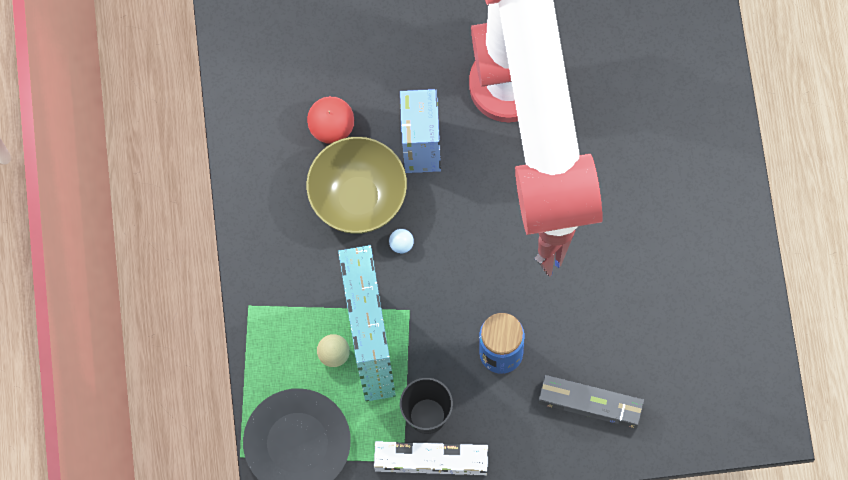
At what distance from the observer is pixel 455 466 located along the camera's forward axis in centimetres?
406.1

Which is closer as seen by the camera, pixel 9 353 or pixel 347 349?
pixel 347 349

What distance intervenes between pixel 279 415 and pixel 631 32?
940 millimetres

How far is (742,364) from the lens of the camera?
13.585 ft

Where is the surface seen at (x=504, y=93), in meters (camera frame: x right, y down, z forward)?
(0.142, -0.258, 4.210)

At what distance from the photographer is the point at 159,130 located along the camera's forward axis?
5.024 metres

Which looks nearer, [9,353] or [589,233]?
[589,233]

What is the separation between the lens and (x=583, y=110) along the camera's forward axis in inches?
168.34

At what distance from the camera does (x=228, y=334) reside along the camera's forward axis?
4177mm

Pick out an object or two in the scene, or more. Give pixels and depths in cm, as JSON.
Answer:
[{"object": "bowl", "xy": [356, 185], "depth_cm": 424.3}, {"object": "cup", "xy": [426, 405], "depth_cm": 413.0}]

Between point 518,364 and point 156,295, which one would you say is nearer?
point 518,364

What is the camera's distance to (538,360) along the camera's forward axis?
4.151 m

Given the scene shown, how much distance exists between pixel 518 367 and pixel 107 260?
3.437 feet

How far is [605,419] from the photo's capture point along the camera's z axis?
410.9cm

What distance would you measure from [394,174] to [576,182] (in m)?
0.691

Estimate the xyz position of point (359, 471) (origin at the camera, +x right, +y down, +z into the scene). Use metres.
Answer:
(-0.111, 0.397, 4.105)

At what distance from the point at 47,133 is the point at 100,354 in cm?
53.6

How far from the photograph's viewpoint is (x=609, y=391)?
13.443 feet
